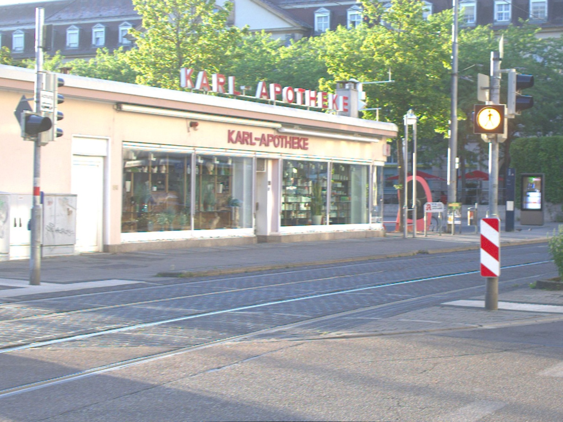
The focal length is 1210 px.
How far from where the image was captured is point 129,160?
2892cm

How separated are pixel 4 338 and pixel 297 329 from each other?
9.70 feet

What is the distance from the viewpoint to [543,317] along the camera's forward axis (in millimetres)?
14199

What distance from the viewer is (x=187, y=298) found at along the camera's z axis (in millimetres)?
16074

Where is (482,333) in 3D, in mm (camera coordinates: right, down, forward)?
(2114, 1280, 12681)

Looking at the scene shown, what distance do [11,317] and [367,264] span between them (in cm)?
1224

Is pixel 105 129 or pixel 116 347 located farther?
pixel 105 129

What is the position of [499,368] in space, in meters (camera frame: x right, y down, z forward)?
(1.85, 1.32, 10.21)

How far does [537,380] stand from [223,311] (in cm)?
550

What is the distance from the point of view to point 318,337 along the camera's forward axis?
465 inches

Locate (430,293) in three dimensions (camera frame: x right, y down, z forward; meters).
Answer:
(2.15, 1.18, 17.34)

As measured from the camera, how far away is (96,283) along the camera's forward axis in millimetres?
18695

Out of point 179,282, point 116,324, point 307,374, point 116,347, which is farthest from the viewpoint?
point 179,282

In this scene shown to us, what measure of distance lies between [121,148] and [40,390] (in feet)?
66.6

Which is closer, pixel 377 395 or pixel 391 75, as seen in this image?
pixel 377 395

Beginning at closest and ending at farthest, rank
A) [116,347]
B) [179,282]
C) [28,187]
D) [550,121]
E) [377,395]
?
[377,395] < [116,347] < [179,282] < [28,187] < [550,121]

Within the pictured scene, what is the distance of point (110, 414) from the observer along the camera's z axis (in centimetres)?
761

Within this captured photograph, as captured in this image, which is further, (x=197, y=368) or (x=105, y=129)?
(x=105, y=129)

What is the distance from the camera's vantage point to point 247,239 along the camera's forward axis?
3373 cm

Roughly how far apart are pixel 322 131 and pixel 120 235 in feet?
36.0

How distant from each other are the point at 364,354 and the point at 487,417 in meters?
2.85

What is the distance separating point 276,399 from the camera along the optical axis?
8.33 m

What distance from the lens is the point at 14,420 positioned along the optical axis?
24.4 ft
